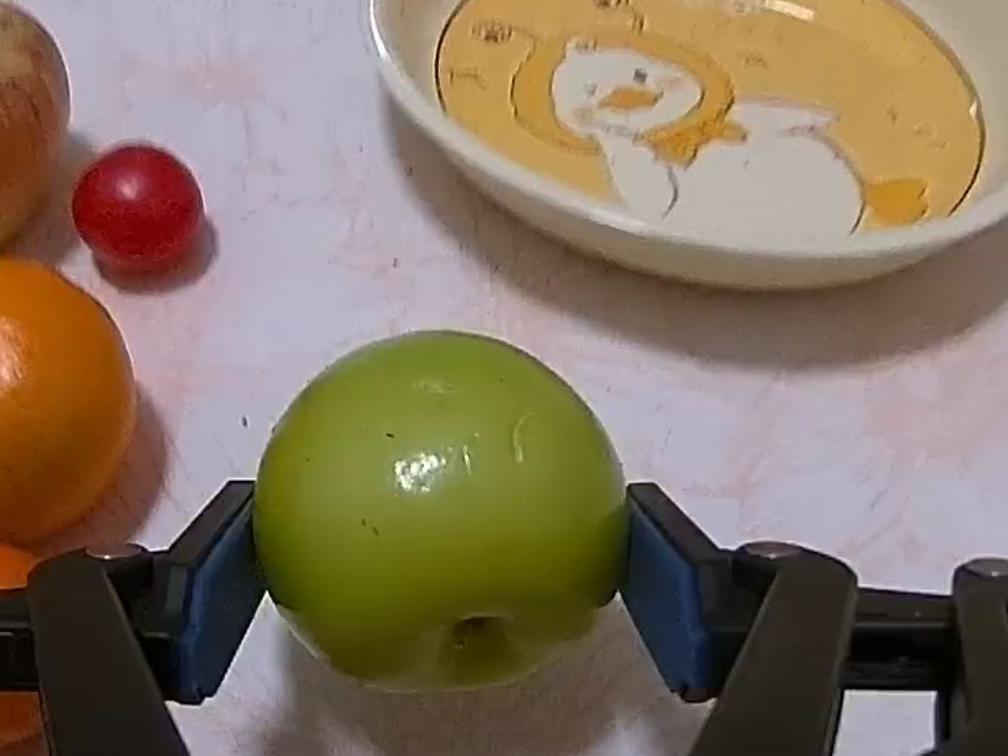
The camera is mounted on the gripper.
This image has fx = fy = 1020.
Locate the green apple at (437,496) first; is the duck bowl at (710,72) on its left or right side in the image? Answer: right
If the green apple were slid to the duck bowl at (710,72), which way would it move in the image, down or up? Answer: up
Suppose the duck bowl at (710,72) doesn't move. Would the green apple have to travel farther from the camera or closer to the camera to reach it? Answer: farther
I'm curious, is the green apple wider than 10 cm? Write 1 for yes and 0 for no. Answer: 0
